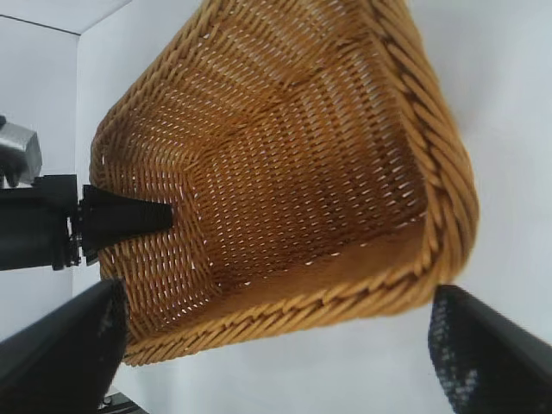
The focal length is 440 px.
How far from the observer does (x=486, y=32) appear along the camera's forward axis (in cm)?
28.3

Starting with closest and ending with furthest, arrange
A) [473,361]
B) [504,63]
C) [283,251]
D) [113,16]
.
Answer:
[473,361] → [504,63] → [283,251] → [113,16]

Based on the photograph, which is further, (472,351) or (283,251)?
(283,251)

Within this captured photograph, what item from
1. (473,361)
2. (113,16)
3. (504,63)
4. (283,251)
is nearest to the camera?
(473,361)

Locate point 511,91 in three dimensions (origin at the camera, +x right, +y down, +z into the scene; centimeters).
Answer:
(14.2, -6.4, 27.1)

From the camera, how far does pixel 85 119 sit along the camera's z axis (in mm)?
692

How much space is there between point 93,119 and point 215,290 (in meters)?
0.395

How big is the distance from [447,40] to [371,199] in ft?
0.392

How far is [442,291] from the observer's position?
0.116 metres

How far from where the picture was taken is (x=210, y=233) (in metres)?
0.429

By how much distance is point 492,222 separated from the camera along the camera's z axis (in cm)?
27.5

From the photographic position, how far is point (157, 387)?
20.50 inches

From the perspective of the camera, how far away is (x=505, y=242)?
0.881ft

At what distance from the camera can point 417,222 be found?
300mm

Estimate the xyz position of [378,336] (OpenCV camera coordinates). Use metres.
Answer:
(0.072, 0.101, 0.322)

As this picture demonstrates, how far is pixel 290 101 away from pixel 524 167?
191 mm

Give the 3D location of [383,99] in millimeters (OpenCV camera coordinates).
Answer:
(77, -72, 326)

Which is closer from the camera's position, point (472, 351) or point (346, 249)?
point (472, 351)

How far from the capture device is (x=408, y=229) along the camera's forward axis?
0.299m

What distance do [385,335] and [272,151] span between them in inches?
7.02

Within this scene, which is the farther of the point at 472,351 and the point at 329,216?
the point at 329,216

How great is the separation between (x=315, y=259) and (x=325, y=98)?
0.427ft

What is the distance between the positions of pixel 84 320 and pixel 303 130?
0.294 meters
